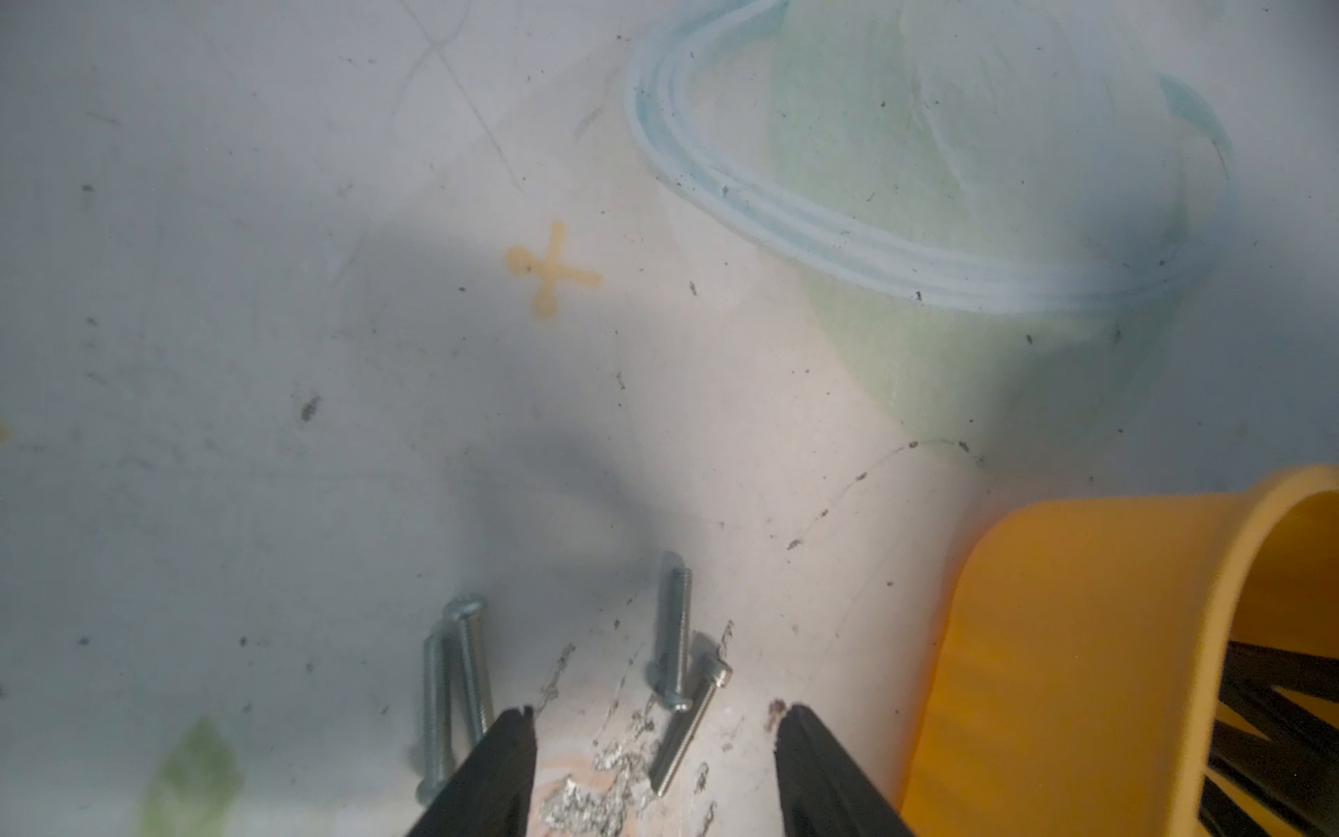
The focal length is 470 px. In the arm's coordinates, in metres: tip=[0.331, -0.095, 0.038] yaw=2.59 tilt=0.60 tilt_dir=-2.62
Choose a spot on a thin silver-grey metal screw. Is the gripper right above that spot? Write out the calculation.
Thin silver-grey metal screw: pixel (681, 734)
Where the gripper would land: (620, 660)
Offset right in the image ≈ 0.016 m
Offset up in the image ≈ -0.018 m
Image right, in the arm's axes = (cos(yaw), sin(yaw)) = (cos(2.59), sin(2.59)) = (-0.852, 0.524)
Image up, in the arm's axes = (-sin(yaw), cos(yaw)) = (-0.524, -0.852)
Move = offset right × image right + offset up × image up = 0.016 × (-0.852, 0.524) + (-0.018) × (-0.524, -0.852) = (-0.004, 0.024) m
Target = tip + move = (0.331, -0.095) + (-0.004, 0.024) = (0.327, -0.071) m
Distance to move = √((-0.004)² + 0.024²) = 0.024 m
Lined up (within 0.02 m)? 0.024 ≥ 0.02, so no
